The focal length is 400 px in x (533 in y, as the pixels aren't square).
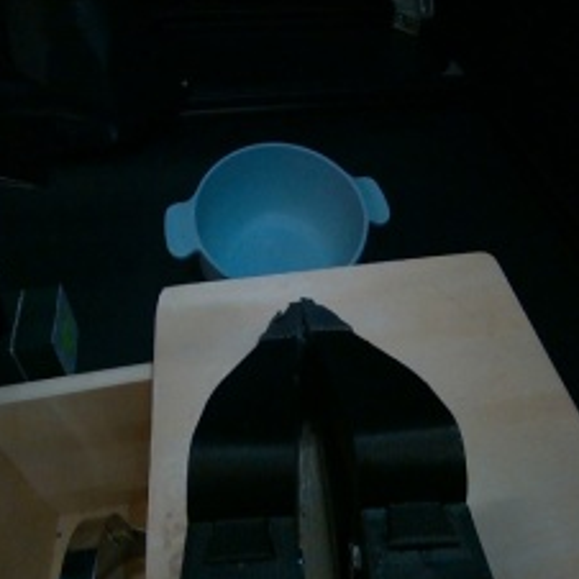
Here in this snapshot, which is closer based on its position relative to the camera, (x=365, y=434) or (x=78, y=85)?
(x=365, y=434)

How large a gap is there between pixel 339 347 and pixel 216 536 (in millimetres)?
50

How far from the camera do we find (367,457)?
0.072m

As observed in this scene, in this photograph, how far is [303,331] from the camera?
122 mm

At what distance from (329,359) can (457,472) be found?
0.123 feet

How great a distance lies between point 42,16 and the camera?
376 mm

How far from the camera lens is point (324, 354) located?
10.5 centimetres

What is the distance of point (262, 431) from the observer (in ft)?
0.249

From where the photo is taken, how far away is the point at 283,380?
0.306ft

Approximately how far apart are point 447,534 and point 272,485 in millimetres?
31

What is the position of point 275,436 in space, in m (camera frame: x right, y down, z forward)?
(-0.003, 0.020, 0.075)

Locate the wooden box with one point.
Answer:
(441,334)

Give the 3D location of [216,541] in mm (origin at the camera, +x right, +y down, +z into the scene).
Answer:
(-13, 33, 69)

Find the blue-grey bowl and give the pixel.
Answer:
(267, 211)

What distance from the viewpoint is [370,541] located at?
7.1 centimetres

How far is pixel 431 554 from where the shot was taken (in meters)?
0.068
